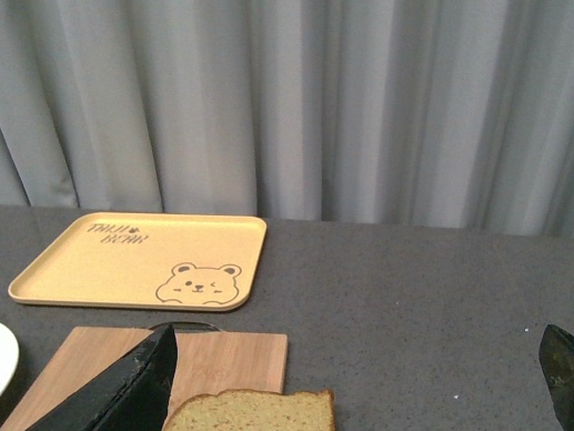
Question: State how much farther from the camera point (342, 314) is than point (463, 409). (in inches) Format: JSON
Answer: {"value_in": 4.9}

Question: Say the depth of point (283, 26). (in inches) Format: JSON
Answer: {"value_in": 24.2}

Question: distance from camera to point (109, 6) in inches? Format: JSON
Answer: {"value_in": 23.9}

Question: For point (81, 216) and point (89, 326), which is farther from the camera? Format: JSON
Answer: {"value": "point (81, 216)"}

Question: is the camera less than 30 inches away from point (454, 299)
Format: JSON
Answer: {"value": true}

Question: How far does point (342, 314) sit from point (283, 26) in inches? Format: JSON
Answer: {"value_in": 15.5}

